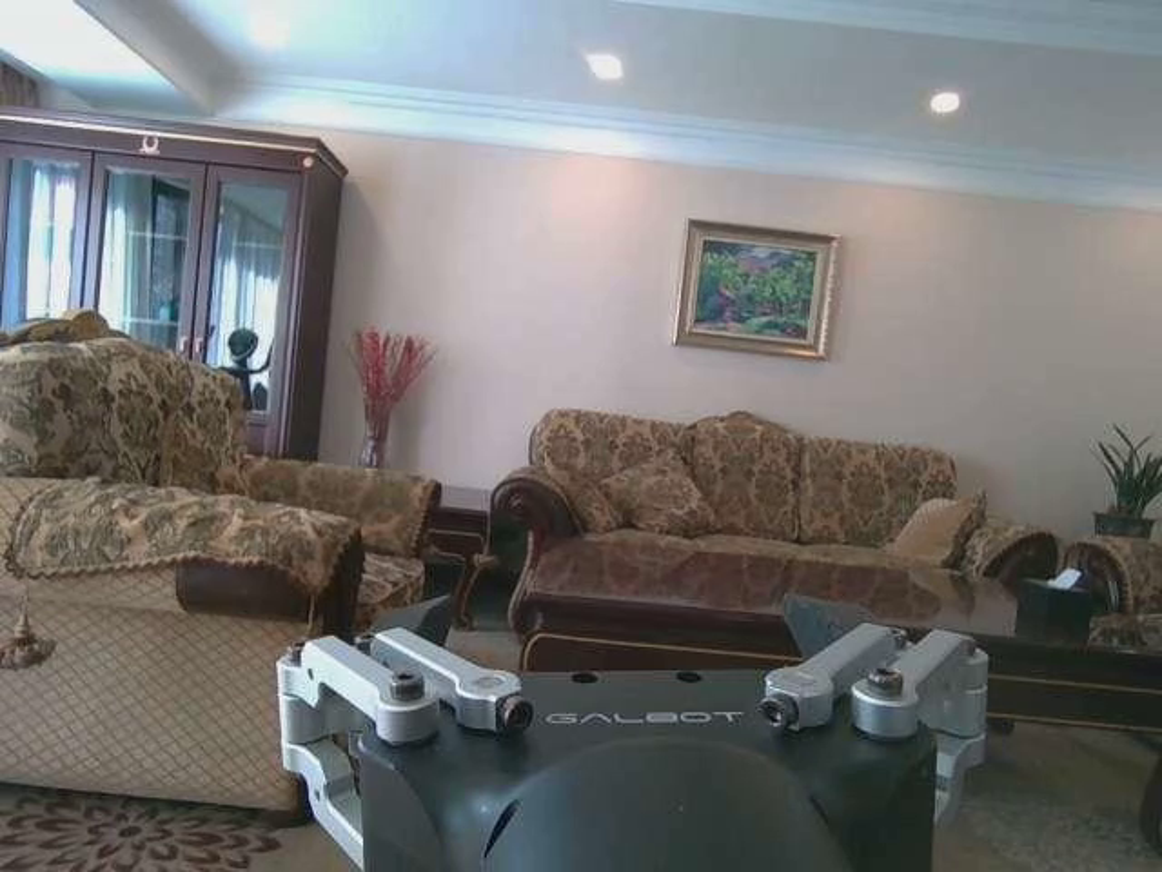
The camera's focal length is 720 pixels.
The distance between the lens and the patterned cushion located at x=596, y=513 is 285.4 cm.
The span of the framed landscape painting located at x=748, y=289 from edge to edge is 77.3 cm.
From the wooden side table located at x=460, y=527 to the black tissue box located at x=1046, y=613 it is 196.0 cm.
